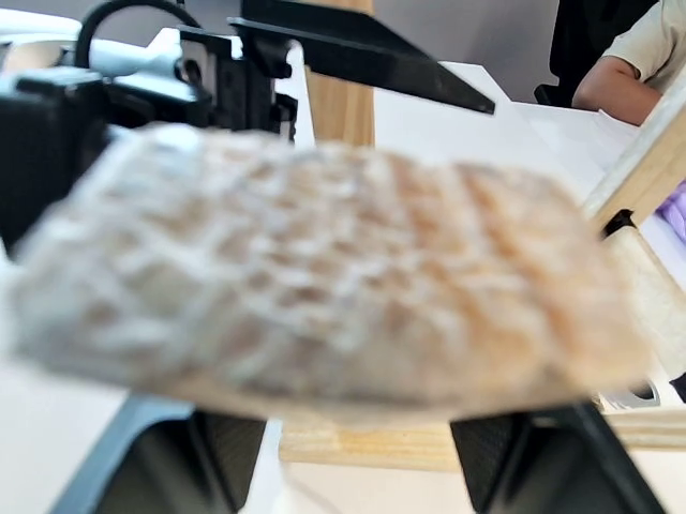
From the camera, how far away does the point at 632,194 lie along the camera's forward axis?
155 millimetres

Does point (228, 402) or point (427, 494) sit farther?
point (427, 494)

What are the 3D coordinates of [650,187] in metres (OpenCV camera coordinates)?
(0.144, -0.041, 0.154)

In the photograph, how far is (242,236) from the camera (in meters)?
0.060

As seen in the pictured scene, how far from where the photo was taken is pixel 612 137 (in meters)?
0.529

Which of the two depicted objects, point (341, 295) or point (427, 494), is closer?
point (341, 295)

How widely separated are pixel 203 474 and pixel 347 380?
3.6 centimetres

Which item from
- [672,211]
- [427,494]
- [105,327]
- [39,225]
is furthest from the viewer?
[672,211]

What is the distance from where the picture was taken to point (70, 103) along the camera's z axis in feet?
0.318

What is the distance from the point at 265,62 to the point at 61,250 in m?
0.116

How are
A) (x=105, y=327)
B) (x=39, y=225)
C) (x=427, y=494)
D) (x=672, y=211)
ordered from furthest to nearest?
(x=672, y=211) → (x=427, y=494) → (x=39, y=225) → (x=105, y=327)

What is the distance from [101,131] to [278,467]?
7.80 inches

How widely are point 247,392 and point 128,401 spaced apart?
0.067ft

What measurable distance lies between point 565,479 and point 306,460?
7.23 inches

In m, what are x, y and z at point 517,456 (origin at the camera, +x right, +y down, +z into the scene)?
(0.032, 0.034, 0.061)

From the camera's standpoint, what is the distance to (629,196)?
0.156m

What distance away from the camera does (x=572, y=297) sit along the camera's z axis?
0.067 meters

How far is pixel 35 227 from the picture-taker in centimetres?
10.3

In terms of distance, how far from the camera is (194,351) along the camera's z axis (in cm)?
5.0

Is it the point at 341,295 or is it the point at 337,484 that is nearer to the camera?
the point at 341,295

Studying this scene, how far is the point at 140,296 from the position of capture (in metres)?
0.052

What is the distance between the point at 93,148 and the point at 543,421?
0.470ft

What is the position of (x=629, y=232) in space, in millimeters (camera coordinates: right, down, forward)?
(141, -20, 162)
